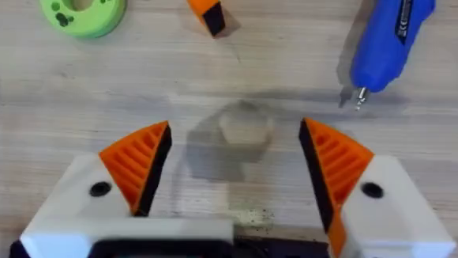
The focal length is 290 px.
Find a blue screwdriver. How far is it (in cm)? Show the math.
Location: (389, 29)
Edges: (366, 26), (413, 43)
Size in pixels = √((413 - 366)² + (43 - 26)²) = 50 px
Real size ≈ 4.6 cm
Depth = focal length × real size / size in pixels = 290 × 4.6 / 50 = 26.7 cm
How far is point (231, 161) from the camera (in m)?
0.326
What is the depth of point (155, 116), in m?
0.330
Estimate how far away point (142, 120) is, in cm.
33.0
